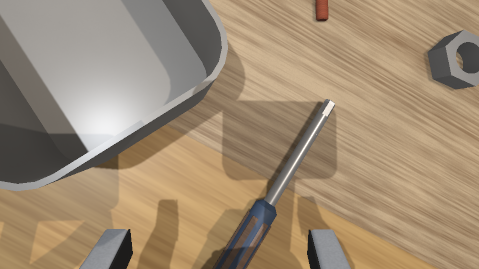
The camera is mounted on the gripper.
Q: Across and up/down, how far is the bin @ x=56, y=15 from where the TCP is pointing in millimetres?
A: left: 95 / up: 75
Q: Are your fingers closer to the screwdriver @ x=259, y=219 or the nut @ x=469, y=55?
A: screwdriver
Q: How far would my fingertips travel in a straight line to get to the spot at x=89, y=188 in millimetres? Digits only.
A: 97
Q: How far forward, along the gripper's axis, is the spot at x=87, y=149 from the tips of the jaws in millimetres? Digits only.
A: 64
